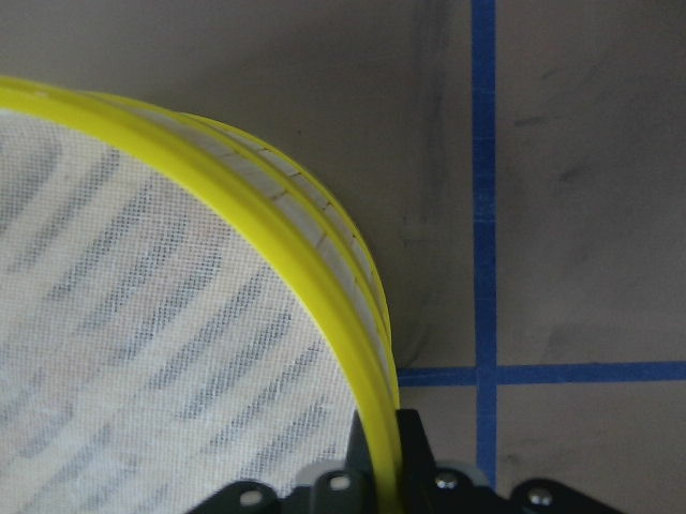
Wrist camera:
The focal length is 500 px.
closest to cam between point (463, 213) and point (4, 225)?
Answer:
Point (4, 225)
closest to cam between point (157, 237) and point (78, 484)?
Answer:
Point (157, 237)
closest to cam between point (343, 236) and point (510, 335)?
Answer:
Point (343, 236)
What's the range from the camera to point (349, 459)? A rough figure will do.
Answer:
13 centimeters
